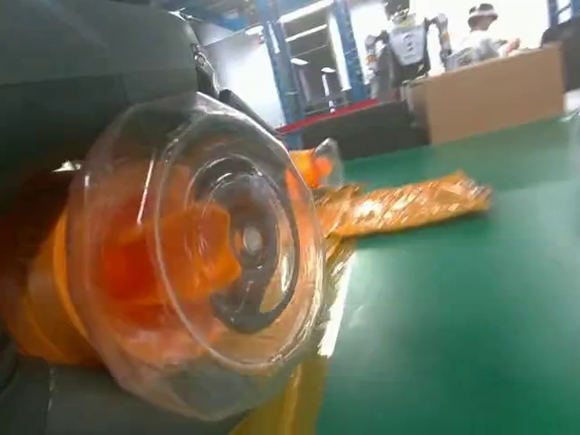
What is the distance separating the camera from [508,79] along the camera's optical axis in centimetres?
67.0

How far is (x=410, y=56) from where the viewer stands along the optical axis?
2871 mm

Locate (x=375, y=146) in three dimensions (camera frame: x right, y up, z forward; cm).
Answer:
(16.3, 13.7, 75.6)

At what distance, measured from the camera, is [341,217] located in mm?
359

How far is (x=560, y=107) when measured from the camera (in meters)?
0.663

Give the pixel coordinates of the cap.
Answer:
(192, 254)

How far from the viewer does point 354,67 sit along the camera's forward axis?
7.426 ft

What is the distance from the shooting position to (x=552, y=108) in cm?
66.5

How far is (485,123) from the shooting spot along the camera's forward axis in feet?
2.282

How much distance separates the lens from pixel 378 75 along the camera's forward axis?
3.031 meters

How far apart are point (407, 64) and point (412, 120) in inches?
96.24

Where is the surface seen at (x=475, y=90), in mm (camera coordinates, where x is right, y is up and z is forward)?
(319, 220, 686)
